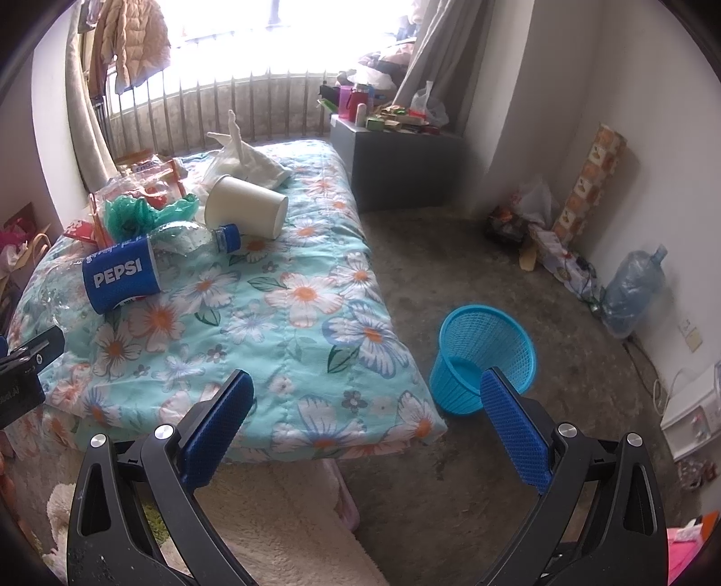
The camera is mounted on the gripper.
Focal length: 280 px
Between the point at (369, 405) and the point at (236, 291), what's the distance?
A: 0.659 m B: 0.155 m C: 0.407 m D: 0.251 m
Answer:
B: 0.155 m
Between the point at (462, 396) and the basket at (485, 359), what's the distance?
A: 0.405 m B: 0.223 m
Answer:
B: 0.223 m
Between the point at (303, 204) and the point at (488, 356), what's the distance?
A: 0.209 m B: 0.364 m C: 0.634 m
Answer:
C: 0.634 m
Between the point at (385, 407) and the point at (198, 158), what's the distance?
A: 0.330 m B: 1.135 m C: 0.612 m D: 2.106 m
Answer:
C: 0.612 m
